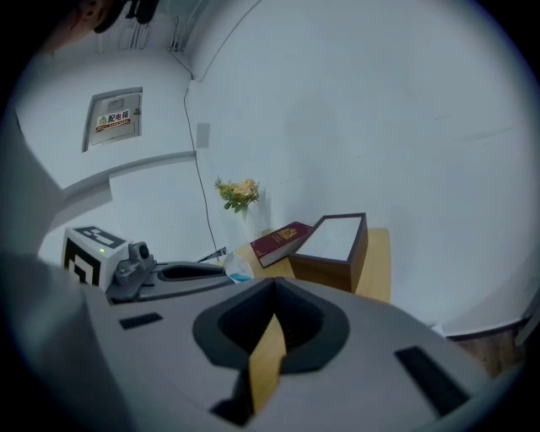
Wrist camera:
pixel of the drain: No drain visible
